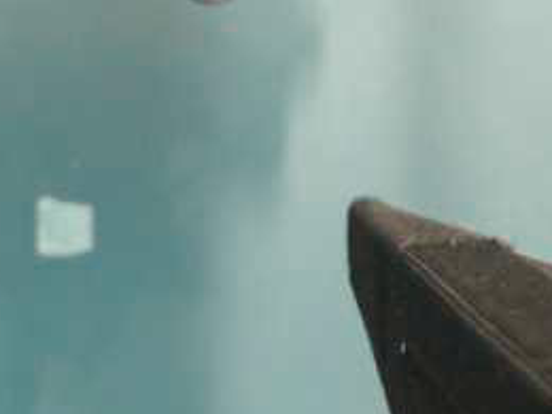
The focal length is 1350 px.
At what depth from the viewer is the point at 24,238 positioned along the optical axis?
0.284 m

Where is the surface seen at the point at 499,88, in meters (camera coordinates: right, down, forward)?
(0.053, -0.028, 0.319)

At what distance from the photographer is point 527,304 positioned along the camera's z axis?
104 millimetres

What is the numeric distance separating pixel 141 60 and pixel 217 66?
0.058 ft

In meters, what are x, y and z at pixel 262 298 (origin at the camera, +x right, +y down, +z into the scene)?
(-0.003, 0.019, 0.287)

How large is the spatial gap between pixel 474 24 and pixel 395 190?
0.051 metres

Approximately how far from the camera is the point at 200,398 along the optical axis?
10.83 inches

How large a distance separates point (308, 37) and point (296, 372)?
8.3 centimetres

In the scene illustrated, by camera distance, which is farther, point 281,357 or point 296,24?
point 296,24

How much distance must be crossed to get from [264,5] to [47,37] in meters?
0.052

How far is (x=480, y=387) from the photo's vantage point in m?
0.099

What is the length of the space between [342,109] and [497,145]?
3.6cm

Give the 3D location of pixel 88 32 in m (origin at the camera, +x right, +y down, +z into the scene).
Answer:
(-0.043, -0.040, 0.309)

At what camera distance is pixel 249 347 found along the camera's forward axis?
0.924ft

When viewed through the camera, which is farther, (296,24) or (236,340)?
(296,24)

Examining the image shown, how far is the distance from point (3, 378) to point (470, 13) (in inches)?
5.59

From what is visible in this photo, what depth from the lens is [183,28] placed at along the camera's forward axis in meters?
0.313

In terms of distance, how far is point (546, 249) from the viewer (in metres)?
0.302

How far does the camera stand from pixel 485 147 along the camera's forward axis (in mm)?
311

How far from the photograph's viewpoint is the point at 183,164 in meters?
0.298
